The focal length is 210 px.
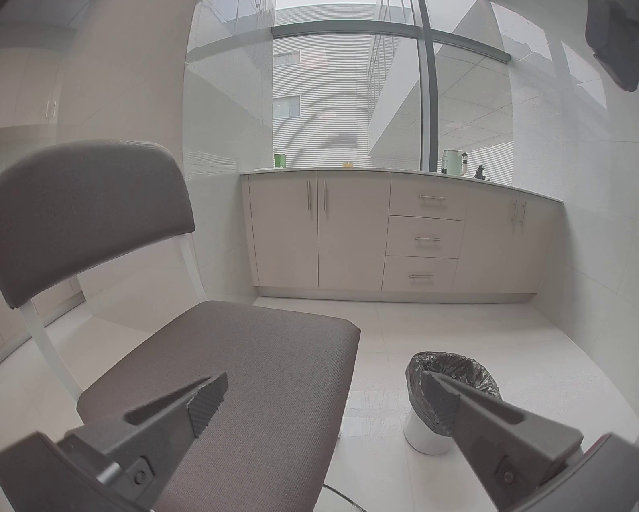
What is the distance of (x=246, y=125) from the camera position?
105.3 centimetres

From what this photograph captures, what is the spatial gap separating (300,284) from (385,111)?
1402 millimetres

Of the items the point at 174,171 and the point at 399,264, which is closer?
the point at 174,171

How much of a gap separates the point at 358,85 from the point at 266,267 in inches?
59.46

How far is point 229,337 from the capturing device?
0.32 meters

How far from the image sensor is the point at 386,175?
999 mm

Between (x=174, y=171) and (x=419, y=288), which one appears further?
(x=419, y=288)

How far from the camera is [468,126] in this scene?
4.194 feet

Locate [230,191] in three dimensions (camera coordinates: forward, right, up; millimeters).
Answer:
(965, -438, 320)

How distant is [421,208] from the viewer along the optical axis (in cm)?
102.6

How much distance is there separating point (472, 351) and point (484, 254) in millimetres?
587

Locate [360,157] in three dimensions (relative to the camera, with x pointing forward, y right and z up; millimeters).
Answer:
(1494, 306, 750)

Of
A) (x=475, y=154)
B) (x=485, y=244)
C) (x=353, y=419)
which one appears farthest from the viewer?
(x=475, y=154)

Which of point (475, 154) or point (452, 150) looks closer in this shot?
point (452, 150)

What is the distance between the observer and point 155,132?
534 millimetres

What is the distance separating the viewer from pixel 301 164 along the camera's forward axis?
1560mm

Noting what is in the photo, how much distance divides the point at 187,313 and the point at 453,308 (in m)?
1.42

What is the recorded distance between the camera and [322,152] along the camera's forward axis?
1.52 meters

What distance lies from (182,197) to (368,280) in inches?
40.22

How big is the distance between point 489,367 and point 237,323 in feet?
3.44

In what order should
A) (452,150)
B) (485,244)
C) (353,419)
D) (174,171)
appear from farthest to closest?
(452,150) > (485,244) > (353,419) > (174,171)

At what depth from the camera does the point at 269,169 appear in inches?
41.09

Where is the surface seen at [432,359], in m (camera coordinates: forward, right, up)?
(0.496, 0.320, -0.287)
